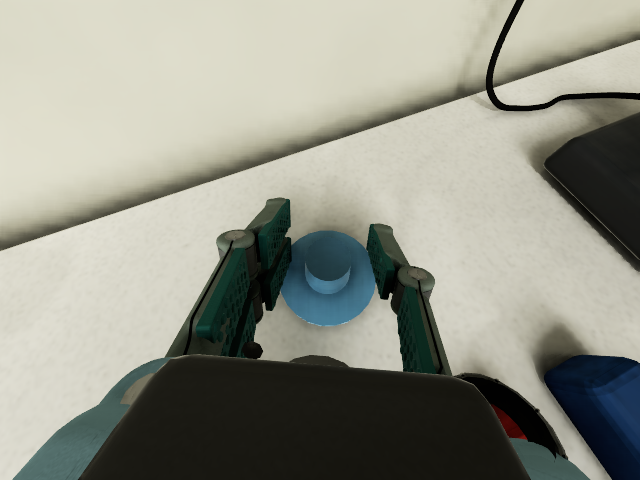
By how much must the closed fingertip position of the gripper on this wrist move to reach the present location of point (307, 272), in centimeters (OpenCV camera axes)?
(-1.2, 1.4, 0.3)

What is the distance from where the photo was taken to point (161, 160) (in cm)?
21.9

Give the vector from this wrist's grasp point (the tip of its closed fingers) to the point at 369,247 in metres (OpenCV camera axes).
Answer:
(0.025, 0.000, 0.006)

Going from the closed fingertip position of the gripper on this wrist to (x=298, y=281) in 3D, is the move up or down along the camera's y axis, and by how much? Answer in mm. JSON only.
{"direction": "down", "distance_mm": 23}

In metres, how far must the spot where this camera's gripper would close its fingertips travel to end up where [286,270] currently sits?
0.032

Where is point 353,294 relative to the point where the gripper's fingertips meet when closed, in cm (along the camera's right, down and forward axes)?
(1.7, 3.1, 2.0)

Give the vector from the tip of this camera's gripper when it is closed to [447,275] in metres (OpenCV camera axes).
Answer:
(0.104, 0.026, 0.065)

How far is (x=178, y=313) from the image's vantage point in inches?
7.37

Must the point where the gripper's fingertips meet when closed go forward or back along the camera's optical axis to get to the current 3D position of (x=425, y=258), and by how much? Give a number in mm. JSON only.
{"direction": "forward", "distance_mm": 71}

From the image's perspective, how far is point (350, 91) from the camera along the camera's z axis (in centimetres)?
23.6

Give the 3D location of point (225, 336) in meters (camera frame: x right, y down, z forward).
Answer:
(-0.026, 0.027, 0.064)

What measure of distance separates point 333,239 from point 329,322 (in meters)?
0.055

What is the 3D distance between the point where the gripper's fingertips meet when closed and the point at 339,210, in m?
0.098

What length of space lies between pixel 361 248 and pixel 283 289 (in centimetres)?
6.2

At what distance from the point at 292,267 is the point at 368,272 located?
5.3 cm

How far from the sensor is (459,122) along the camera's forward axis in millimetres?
268

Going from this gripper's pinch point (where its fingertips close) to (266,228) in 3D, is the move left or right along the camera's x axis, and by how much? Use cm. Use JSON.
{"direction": "left", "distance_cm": 2.8}

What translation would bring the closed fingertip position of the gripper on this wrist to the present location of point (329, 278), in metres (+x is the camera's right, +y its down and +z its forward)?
(0.000, 0.016, -0.006)

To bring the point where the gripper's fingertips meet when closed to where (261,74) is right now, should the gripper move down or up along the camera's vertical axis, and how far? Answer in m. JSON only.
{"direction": "up", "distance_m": 0.140}

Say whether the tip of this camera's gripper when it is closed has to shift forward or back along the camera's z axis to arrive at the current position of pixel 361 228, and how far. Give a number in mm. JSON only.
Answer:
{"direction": "forward", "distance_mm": 83}
